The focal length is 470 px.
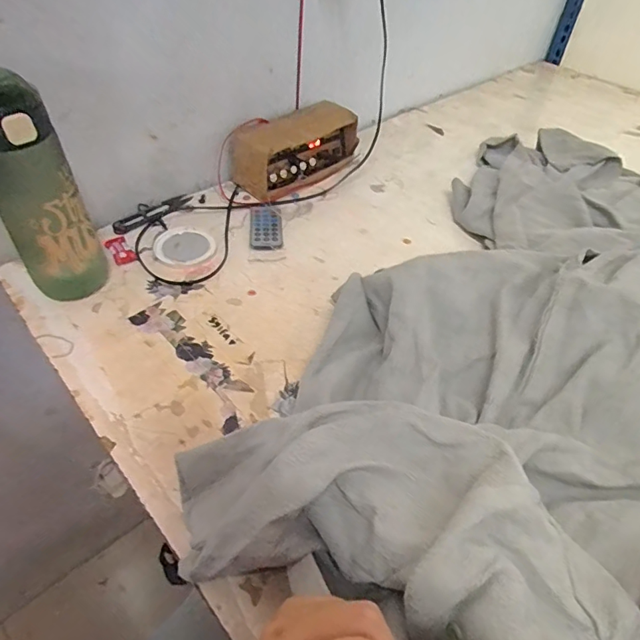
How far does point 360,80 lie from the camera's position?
2.430 feet

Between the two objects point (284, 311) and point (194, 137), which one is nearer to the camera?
point (284, 311)

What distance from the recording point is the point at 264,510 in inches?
11.39

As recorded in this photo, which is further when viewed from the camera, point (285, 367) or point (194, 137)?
point (194, 137)

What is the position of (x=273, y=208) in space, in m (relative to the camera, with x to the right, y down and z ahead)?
(-0.063, -0.152, 0.632)

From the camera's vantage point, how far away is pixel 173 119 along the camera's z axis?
1.896ft

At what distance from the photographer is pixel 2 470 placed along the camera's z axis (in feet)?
2.37

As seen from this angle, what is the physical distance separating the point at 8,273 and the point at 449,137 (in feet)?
2.24

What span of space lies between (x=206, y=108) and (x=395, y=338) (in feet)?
1.32

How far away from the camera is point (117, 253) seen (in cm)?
55.0

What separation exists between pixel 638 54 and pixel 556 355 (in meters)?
0.89

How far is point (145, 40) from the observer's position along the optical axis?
1.660 feet

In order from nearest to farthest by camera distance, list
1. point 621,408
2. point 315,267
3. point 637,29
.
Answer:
point 621,408 → point 315,267 → point 637,29

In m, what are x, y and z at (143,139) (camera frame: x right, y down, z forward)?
(-0.213, -0.217, 0.561)

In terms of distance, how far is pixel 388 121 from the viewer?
0.82m

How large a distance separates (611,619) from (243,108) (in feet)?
2.13

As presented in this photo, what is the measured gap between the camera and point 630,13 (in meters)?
0.93

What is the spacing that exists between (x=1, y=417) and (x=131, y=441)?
0.41m

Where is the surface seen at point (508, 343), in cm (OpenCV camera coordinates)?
(17.5, 2.2, 43.2)

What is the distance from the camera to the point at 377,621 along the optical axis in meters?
0.19

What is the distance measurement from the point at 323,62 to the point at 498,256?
1.319ft

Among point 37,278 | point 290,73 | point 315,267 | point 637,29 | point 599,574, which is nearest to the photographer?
point 599,574
